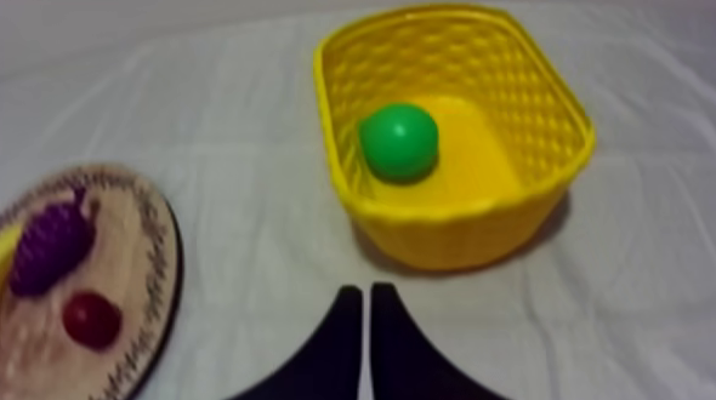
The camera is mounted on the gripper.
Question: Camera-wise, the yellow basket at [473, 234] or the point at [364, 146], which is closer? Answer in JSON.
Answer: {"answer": "yellow basket at [473, 234]"}

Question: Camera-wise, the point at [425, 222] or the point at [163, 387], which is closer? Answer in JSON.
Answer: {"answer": "point at [425, 222]"}

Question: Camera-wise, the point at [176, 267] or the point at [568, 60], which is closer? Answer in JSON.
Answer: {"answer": "point at [176, 267]"}

